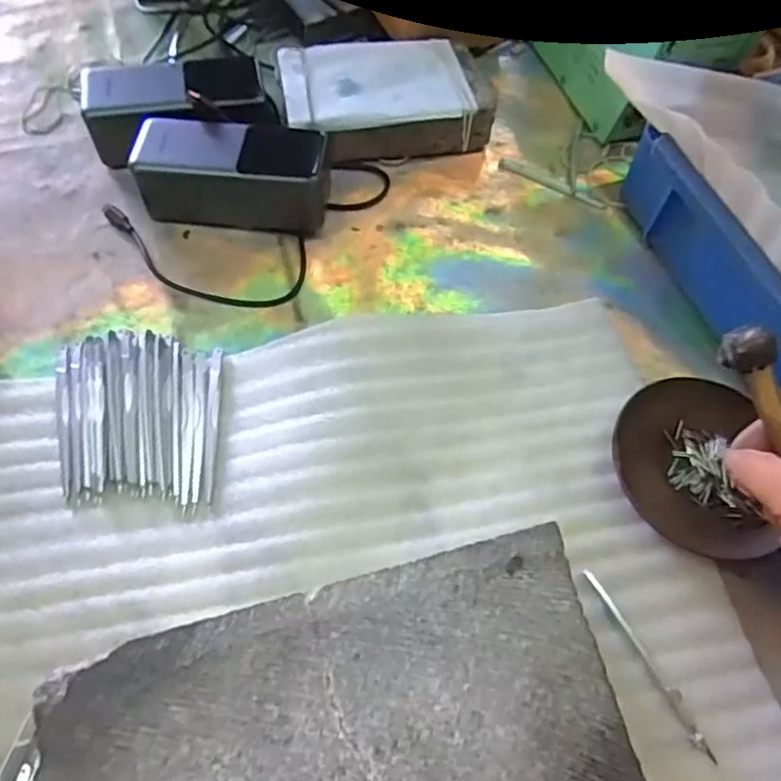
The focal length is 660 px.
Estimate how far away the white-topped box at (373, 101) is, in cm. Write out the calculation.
Edge pixels: (283, 107), (495, 92)
Actual size ~ 16.9 cm
Size in pixels = sqrt((495 - 283)**2 + (107 - 92)**2) = 213 px
Depth = focal length * actual size / size in pixels = 660 * 16.9 / 213 = 52.4 cm
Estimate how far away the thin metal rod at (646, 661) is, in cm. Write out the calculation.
Edge pixels: (591, 572), (716, 764)
Actual size ~ 12.3 cm
Size in pixels = sqrt((716 - 591)**2 + (764 - 572)**2) = 229 px
Depth = focal length * actual size / size in pixels = 660 * 12.3 / 229 = 35.4 cm
